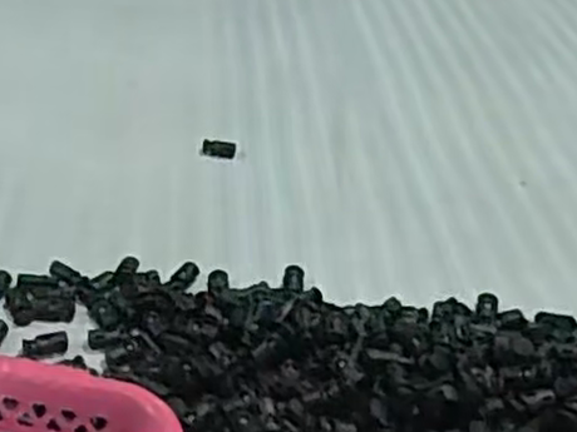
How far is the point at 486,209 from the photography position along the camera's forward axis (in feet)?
2.333

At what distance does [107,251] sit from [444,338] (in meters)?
0.230

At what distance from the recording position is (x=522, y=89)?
0.913 metres

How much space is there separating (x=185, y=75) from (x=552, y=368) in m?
0.465

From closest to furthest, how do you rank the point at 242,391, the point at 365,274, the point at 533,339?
the point at 242,391 < the point at 533,339 < the point at 365,274

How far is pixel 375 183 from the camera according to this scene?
2.367 ft

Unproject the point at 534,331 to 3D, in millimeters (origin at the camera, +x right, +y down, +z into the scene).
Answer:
(142, 68, 546)

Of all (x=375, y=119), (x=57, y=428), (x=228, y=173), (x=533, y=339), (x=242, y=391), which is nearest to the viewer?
(x=57, y=428)

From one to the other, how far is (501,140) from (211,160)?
0.851ft

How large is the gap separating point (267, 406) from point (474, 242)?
0.256m

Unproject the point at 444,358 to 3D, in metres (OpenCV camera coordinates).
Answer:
(0.084, 0.078, 0.504)

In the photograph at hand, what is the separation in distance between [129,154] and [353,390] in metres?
0.331

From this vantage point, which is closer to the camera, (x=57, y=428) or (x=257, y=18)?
(x=57, y=428)

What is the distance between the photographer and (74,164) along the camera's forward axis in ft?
2.308

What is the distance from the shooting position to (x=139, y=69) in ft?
2.804

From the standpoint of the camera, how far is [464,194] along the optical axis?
724 mm

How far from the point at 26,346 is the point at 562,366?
304 mm

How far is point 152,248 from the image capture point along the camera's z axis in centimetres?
61.3

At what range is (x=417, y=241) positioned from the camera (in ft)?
2.176

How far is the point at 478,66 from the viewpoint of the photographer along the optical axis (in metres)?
0.941

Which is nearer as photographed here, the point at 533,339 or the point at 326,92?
the point at 533,339

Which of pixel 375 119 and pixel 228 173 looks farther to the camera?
pixel 375 119

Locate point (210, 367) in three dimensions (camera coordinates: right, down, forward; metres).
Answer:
(-0.044, 0.086, 0.505)
